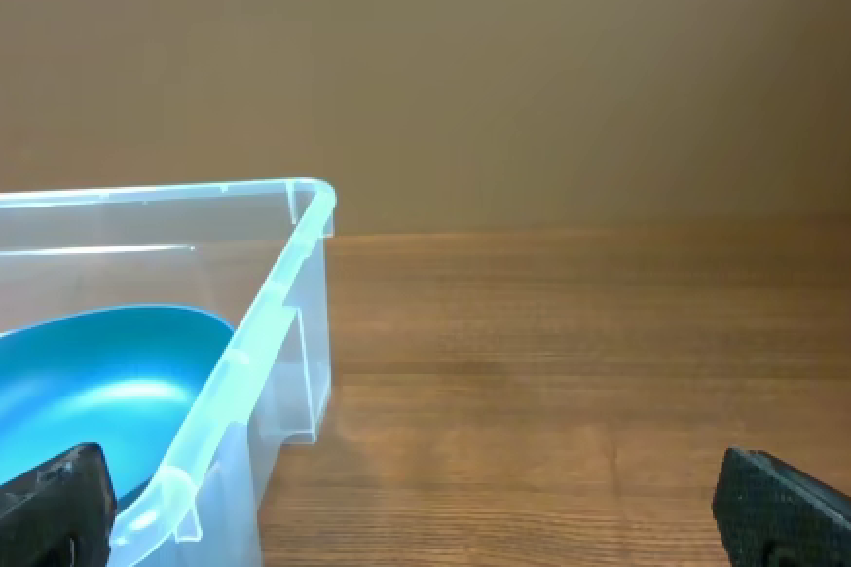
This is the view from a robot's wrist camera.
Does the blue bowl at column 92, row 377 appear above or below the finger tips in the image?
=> above
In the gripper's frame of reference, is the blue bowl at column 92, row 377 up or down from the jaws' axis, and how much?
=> 15.6cm down
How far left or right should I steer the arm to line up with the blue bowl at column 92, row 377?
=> 20.3cm to the left
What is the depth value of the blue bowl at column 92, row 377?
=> 37.4cm
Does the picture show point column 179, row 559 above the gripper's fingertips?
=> no
